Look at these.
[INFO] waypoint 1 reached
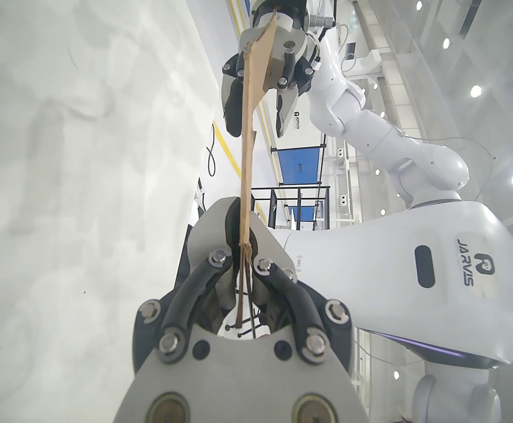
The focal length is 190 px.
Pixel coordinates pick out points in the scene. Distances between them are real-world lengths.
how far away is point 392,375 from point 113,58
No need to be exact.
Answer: 546 cm
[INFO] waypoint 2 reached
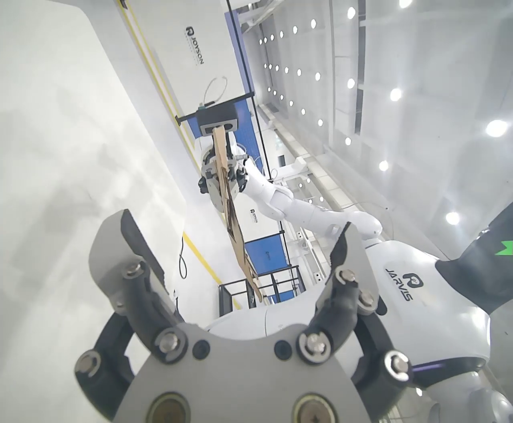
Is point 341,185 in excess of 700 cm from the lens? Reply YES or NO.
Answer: NO
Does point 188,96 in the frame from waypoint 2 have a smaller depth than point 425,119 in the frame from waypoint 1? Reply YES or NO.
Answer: YES
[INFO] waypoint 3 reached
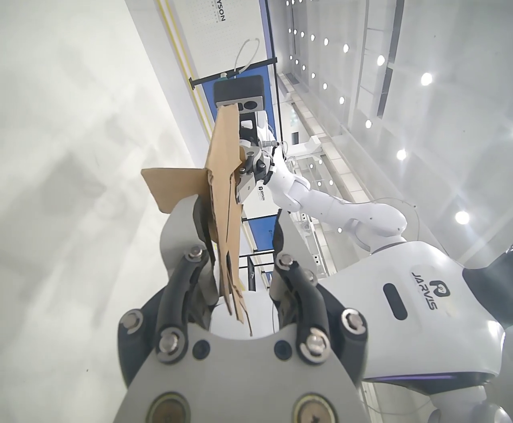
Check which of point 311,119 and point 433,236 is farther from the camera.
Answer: Point 311,119
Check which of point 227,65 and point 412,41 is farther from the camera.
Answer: Point 412,41
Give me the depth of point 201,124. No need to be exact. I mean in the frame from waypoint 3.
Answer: 287 cm
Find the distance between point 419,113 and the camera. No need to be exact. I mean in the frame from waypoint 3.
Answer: 330 cm
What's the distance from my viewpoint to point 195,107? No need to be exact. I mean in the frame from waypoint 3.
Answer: 268 cm
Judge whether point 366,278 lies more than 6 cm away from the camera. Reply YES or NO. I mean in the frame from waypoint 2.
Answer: YES
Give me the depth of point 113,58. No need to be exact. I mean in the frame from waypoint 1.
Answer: 24 cm
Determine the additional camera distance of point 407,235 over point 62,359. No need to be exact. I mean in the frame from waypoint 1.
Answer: 15 cm
